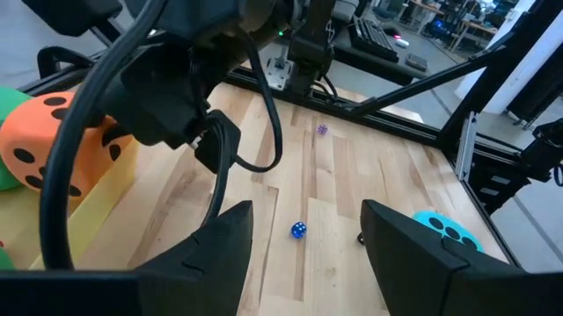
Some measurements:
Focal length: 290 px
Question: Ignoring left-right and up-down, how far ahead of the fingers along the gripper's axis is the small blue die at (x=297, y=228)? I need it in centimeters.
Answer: 20.2

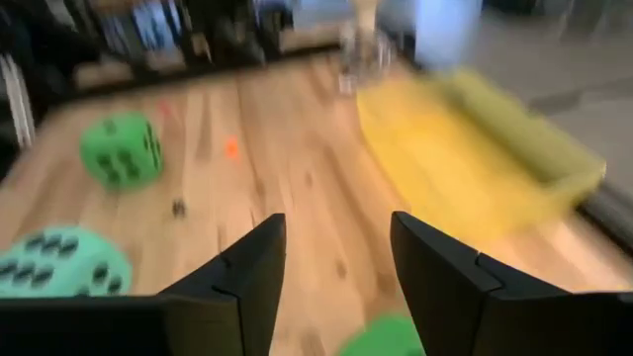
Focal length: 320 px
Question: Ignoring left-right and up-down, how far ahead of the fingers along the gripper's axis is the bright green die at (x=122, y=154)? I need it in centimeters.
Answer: 30.8

